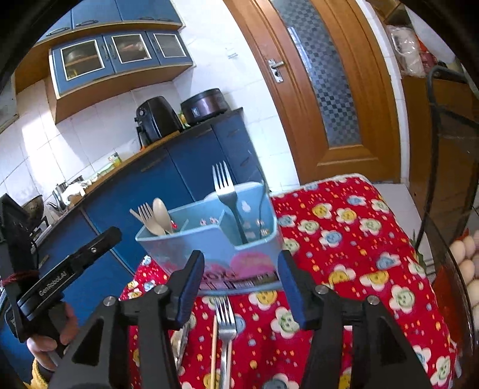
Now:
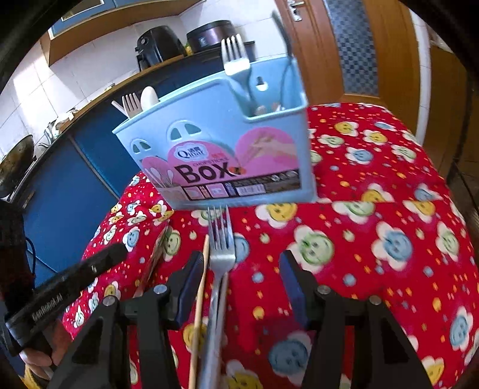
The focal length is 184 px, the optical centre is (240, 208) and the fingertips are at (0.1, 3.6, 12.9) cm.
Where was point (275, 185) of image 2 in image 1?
[260, 280]
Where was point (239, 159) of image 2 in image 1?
[233, 269]
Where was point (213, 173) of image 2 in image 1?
[216, 276]
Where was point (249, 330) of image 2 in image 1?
[247, 375]
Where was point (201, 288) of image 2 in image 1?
[214, 350]
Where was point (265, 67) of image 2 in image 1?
[247, 194]
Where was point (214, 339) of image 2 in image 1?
[225, 382]
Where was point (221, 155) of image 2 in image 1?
[220, 267]
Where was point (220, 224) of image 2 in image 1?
[223, 307]
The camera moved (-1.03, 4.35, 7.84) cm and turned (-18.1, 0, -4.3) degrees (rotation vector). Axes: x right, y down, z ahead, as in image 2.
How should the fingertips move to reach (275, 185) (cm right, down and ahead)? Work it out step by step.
In image 1: (260, 280)
Lens distortion: too large to triangulate
Depth ≈ 16.6 cm
Right of the camera = (x − centre x) × depth / focal length = (275 − 240) × 16.6 / 184 = 3.2 cm
Down from the camera = (y − centre y) × depth / focal length = (185 − 208) × 16.6 / 184 = -2.1 cm
Offset = (right, down, depth) − fingertips = (3.2, -2.1, 16.6) − (0.1, 3.6, 12.9) = (3.1, -5.7, 3.7) cm
Between the fingers? no
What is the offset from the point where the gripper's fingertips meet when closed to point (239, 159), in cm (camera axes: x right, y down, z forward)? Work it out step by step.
In image 1: (233, 269)
Lens distortion: too large to triangulate
Depth ≈ 14.8 cm
Right of the camera = (x − centre x) × depth / focal length = (239 − 240) × 14.8 / 184 = -0.1 cm
Down from the camera = (y − centre y) × depth / focal length = (159 − 208) × 14.8 / 184 = -3.9 cm
Offset = (right, down, depth) − fingertips = (-0.1, -3.9, 14.8) − (0.1, 3.6, 12.9) = (-0.2, -7.5, 1.9) cm
Between the fingers? no
